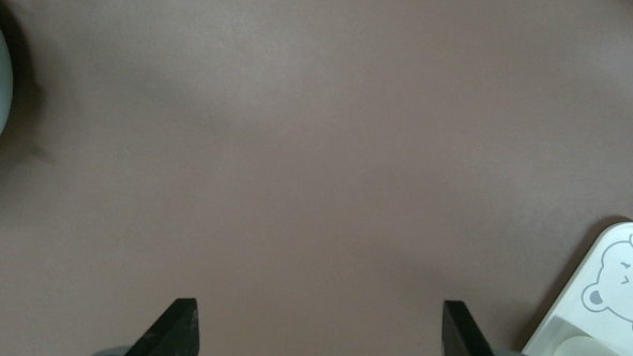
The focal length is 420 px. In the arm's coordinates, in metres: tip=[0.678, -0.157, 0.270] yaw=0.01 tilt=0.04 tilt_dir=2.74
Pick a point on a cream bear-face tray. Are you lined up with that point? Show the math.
Cream bear-face tray: pixel (615, 324)
Going straight down, the gripper lands at: (347, 206)
Gap right in the image ≈ 0.280 m
Gap up in the image ≈ -0.127 m
Image right, in the arm's axes = (cos(yaw), sin(yaw)) = (cos(0.01), sin(0.01)) = (1.000, 0.010)
Image up, in the arm's axes = (-sin(yaw), cos(yaw)) = (-0.010, 1.000)
Move = gap right × image right + gap up × image up = 0.280 × (1.000, 0.010) + (-0.127) × (-0.010, 1.000) = (0.281, -0.124) m
Target = tip + move = (0.678, -0.157) + (0.281, -0.124) = (0.959, -0.281) m
Length of the move = √(0.281² + (-0.124)²) = 0.307 m
Lined up (within 0.02 m)? 0.307 ≥ 0.02, so no
